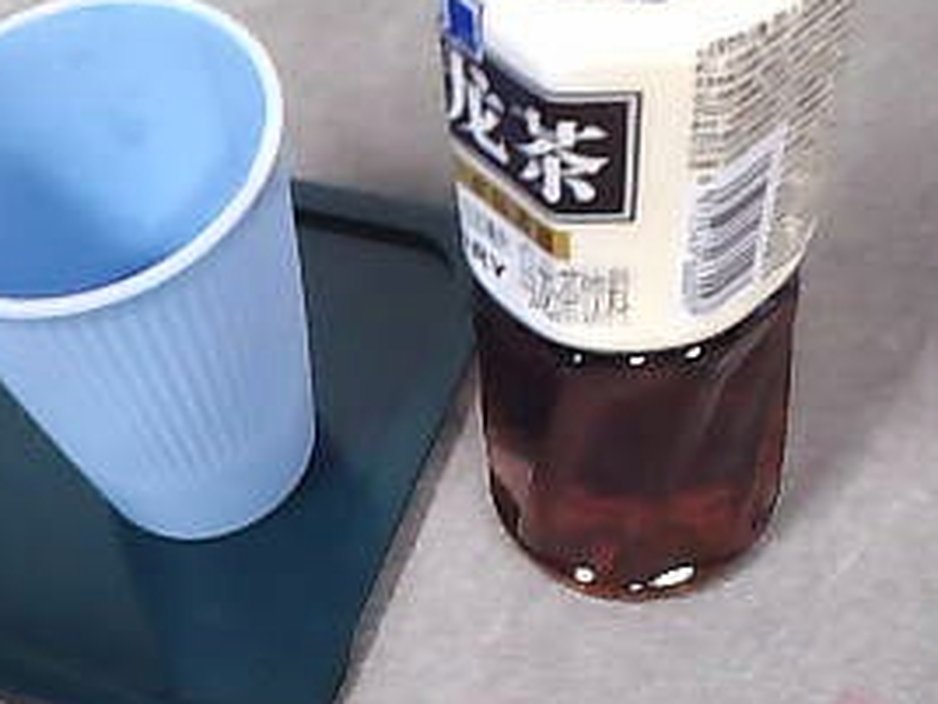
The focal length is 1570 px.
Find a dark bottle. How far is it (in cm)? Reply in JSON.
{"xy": [645, 131], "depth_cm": 22.9}
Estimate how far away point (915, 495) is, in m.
0.358
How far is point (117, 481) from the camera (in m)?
0.357
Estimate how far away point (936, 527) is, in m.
0.353
